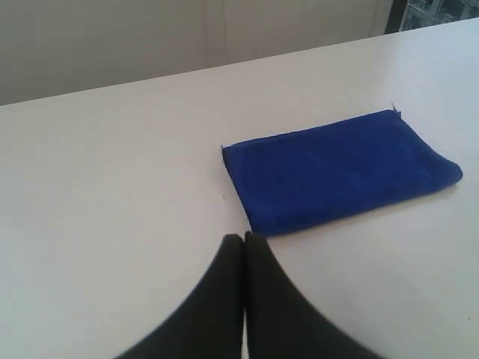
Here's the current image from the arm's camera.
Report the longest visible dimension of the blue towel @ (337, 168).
around 28.5 cm

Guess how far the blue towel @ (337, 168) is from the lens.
That's 50.8 cm.

